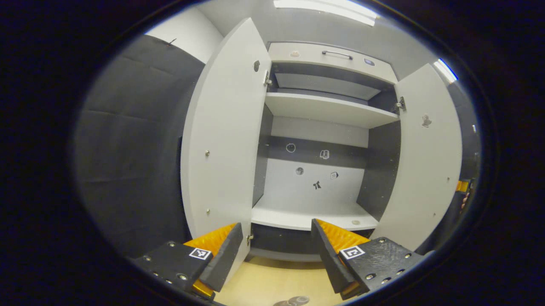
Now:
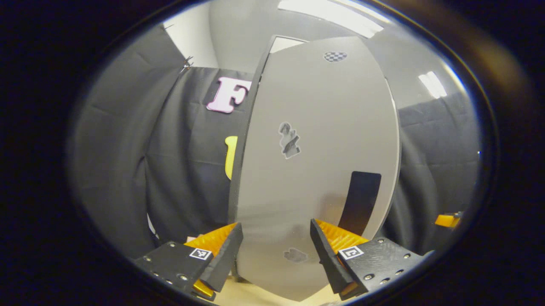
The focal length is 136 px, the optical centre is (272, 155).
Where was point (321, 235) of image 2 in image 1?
on the gripper
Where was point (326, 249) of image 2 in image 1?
on the gripper
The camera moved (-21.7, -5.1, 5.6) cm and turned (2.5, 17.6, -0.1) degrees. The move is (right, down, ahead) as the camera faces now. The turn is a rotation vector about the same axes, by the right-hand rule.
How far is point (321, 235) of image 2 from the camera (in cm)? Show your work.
Match in image 1: it moves with the camera, so can't triangulate
Depth by eye ≈ 9.2 cm
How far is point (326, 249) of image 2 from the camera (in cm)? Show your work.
Match in image 1: it moves with the camera, so can't triangulate
Depth by eye ≈ 7.0 cm
